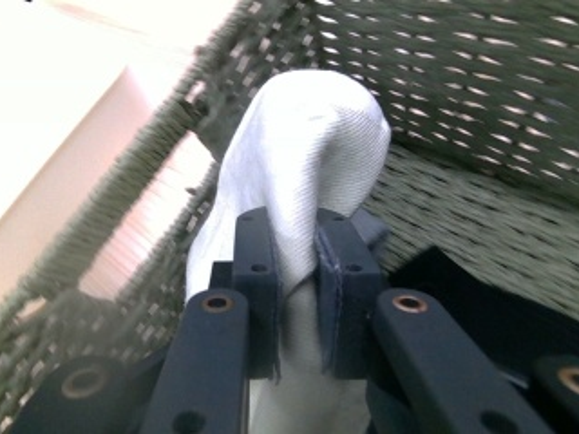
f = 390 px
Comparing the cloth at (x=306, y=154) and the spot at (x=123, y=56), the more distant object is the spot at (x=123, y=56).
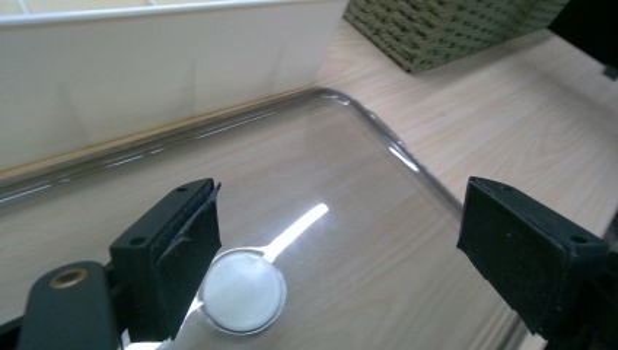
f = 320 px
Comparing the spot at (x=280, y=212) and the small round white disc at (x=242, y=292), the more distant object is the spot at (x=280, y=212).
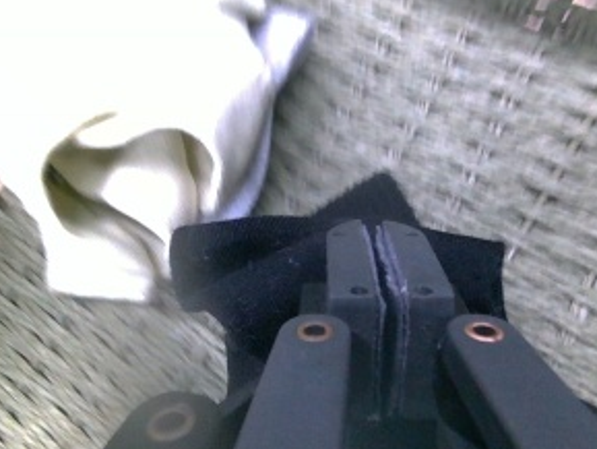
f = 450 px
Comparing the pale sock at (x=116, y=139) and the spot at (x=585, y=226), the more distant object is the spot at (x=585, y=226).
